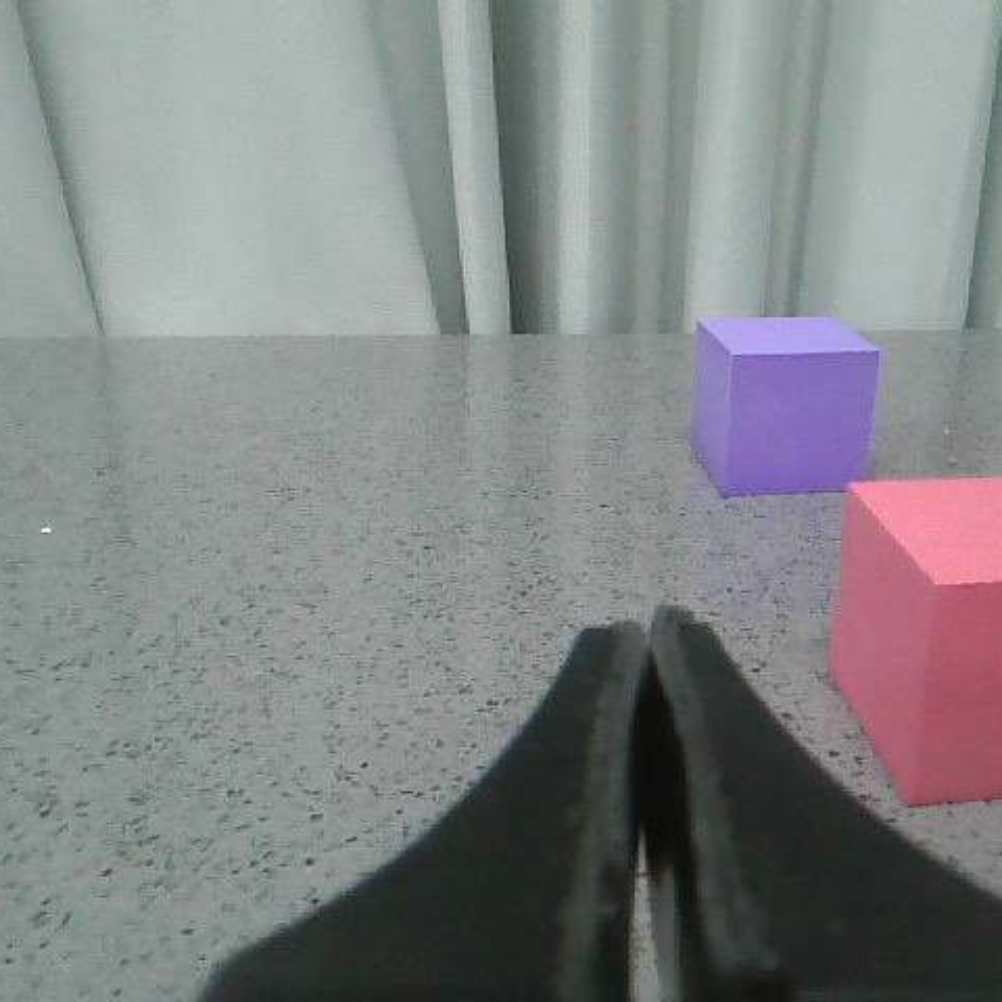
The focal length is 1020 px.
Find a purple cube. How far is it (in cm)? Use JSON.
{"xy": [788, 385], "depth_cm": 39.8}
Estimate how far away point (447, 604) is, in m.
0.325
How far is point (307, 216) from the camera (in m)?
0.608
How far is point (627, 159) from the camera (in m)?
0.649
